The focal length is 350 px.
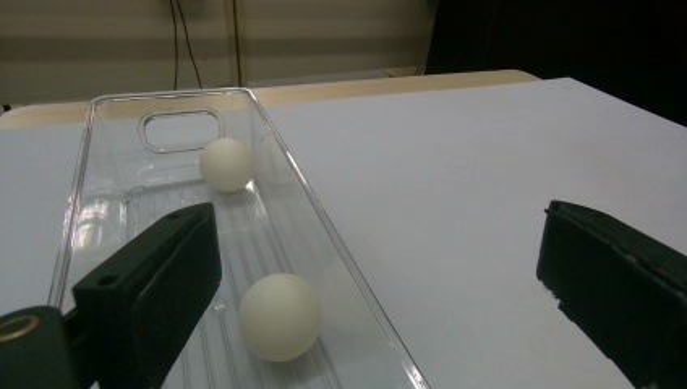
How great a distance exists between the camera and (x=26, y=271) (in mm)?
207

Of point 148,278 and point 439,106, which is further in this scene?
point 439,106

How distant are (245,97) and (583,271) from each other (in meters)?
0.24

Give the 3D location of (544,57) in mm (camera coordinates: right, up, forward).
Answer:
(596, 407, 1034)

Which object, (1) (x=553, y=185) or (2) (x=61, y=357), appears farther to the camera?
(1) (x=553, y=185)

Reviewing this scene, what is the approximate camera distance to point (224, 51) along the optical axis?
4.523 feet

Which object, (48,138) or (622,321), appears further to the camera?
(48,138)

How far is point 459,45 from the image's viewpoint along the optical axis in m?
1.31

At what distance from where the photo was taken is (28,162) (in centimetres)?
27.9

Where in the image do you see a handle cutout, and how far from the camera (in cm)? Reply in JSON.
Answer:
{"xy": [179, 130], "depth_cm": 33.3}

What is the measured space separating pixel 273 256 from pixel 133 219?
0.338ft

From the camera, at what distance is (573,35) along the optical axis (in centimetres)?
94.7

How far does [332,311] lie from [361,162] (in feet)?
0.53

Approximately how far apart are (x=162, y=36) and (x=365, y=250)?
135.7cm

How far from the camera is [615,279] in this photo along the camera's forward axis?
67mm

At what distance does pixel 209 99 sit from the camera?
0.825ft

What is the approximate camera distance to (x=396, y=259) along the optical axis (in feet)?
0.79

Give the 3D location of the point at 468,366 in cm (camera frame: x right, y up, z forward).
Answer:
(6.7, -9.3, 18.8)
